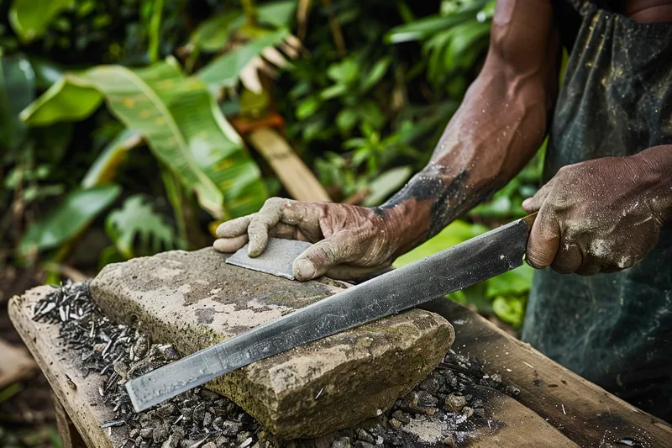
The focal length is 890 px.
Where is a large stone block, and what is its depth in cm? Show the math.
Location: (292, 374)
Edges: (96, 278), (413, 384)
Size in pixels = sqrt((413 - 96)^2 + (384 - 278)^2) = 334 px
Actual size: about 33.0 cm
Distance = focal length * actual size / size in pixels = 890 * 33.0 / 334 = 87.9 cm
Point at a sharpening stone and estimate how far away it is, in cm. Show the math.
Location: (271, 257)
Edges: (227, 262), (312, 245)
Size in pixels = sqrt((312 - 227)^2 + (262 - 245)^2) = 87 px
Actual size: about 9.8 cm
Distance = focal length * actual size / size in pixels = 890 * 9.8 / 87 = 100.3 cm
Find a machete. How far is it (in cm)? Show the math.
Location: (341, 311)
Edges: (129, 395), (529, 230)
Size in pixels = sqrt((529 - 129)^2 + (395 - 230)^2) = 433 px
Actual size: about 42.8 cm
Distance = focal length * actual size / size in pixels = 890 * 42.8 / 433 = 88.0 cm
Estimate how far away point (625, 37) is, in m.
1.047
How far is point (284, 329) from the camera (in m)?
0.847
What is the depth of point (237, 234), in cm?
103.1
